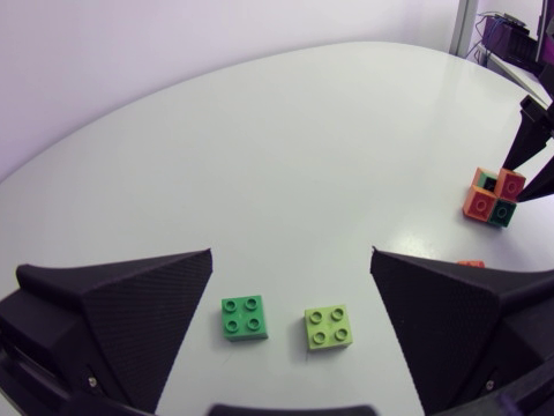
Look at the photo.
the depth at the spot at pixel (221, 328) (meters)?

about 0.194 m

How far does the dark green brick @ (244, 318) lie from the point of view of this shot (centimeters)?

about 18.1 cm

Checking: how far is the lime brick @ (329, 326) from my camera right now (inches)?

about 6.8 in

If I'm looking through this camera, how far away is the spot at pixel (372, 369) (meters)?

about 0.164 m

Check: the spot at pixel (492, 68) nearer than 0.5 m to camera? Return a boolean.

false

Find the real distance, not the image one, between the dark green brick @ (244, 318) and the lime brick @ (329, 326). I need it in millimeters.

about 62 mm

